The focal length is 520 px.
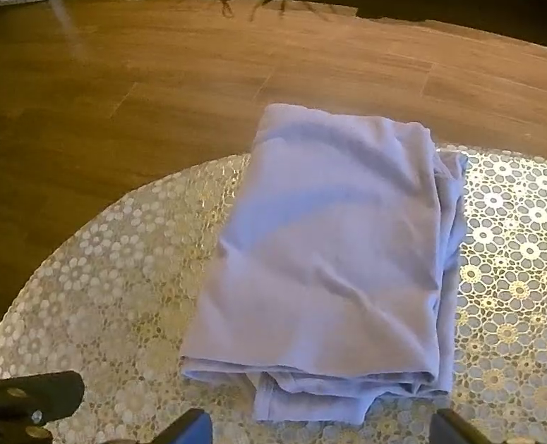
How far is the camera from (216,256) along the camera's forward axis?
45.6cm

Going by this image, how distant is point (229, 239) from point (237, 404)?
5.58 inches

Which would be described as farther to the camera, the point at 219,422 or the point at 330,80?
the point at 330,80

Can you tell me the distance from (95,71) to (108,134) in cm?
32.9

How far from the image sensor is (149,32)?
1.61m

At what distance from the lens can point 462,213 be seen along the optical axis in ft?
1.46

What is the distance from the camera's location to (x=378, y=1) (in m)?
1.45

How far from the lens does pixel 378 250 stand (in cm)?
42.2

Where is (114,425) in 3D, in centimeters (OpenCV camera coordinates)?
(-14.3, 17.4, 42.4)

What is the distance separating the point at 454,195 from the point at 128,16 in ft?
5.26

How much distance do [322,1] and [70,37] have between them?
90.2 cm

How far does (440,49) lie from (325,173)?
1.02 metres

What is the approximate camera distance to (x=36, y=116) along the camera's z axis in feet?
4.94

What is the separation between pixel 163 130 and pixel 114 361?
0.95 m

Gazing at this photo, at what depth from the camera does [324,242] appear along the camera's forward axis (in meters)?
0.44

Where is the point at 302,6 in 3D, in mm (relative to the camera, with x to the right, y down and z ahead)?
(77, -663, 1518)

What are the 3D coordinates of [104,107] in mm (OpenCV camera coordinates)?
(-489, -338, 1444)

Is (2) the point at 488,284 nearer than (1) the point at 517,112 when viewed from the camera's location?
Yes

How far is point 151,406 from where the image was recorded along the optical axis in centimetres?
42.7

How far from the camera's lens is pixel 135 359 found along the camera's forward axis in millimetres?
456

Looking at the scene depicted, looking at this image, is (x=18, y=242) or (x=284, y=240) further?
(x=18, y=242)
